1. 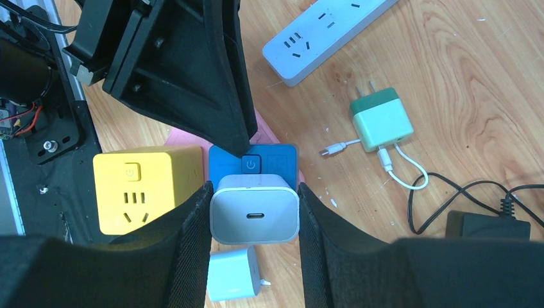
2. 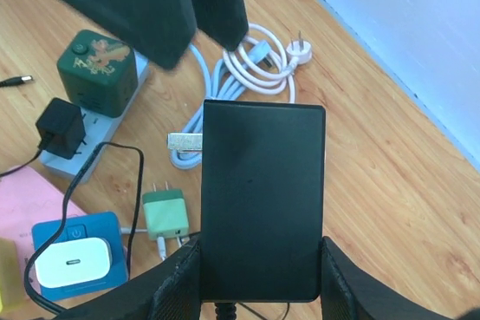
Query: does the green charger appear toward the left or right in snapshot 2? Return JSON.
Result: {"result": "left"}
